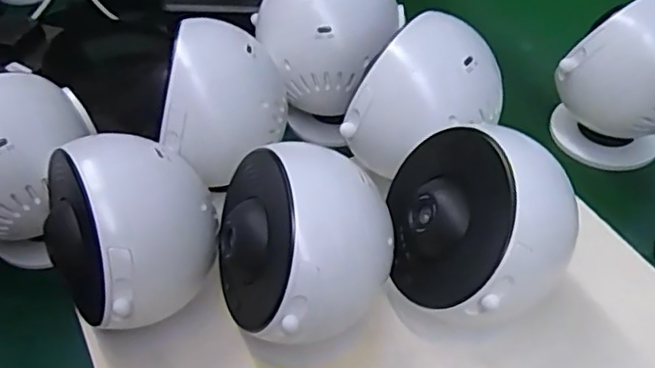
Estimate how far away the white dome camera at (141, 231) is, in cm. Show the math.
Edge pixels: (126, 134), (126, 330)
Actual size ≈ 10.9 cm
Apparent size = 330 - 134 = 196 px
Focal length ≈ 590 px
Depth = focal length · actual size / apparent size = 590 · 10.9 / 196 = 32.8 cm
